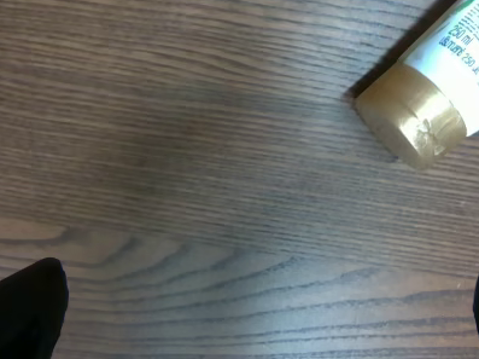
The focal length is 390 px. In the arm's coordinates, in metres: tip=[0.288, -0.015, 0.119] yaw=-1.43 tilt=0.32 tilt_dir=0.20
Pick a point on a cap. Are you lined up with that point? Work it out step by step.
Cap: at (406, 110)
Going straight down, the gripper lands at: (267, 171)
Gap right in the picture ≈ 0.060 m
Gap up in the picture ≈ 0.038 m
Picture right, in the arm's axes = (cos(yaw), sin(yaw)) = (cos(-1.43), sin(-1.43)) = (0.140, -0.990)
Picture up, in the arm's axes = (-sin(yaw), cos(yaw)) = (0.990, 0.140)
Move = gap right × picture right + gap up × picture up = 0.060 × (0.140, -0.990) + 0.038 × (0.990, 0.140) = (0.046, -0.054) m
Target = tip + move = (0.288, -0.015) + (0.046, -0.054) = (0.334, -0.069) m
Distance to move = √(0.046² + (-0.054)²) = 0.071 m
Lined up (within 0.02 m)? 0.071 ≥ 0.02, so no
